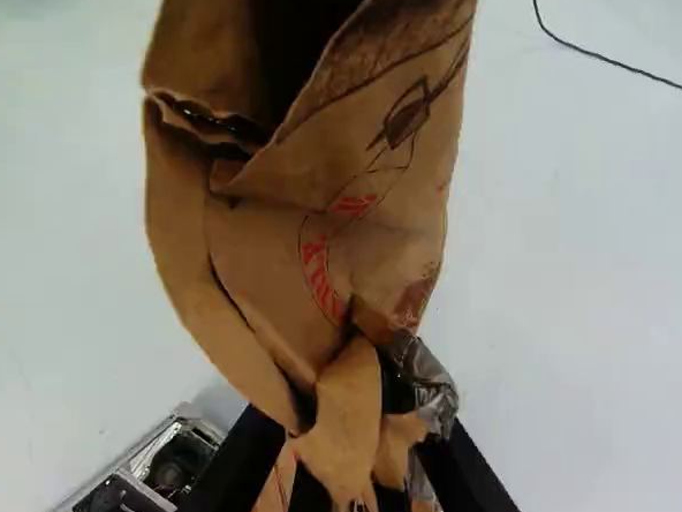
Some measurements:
3D distance between point (86, 112) and point (148, 469):
1.000m
viewer distance to point (631, 198):
0.950m
camera depth of point (148, 469):
0.588m
